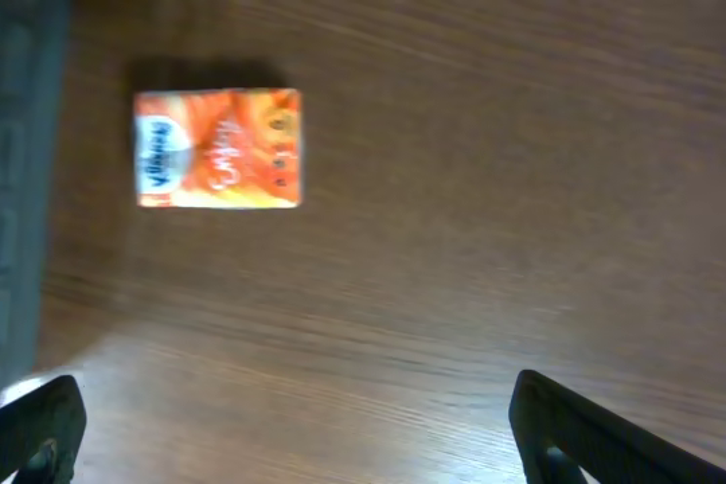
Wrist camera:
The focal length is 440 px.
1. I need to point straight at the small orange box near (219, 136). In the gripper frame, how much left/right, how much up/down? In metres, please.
0.035 m left; 0.029 m up.
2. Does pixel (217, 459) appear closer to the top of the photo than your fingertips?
No.
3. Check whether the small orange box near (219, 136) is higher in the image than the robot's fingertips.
Yes.
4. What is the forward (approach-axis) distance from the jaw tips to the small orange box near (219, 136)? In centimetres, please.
12.4 cm.
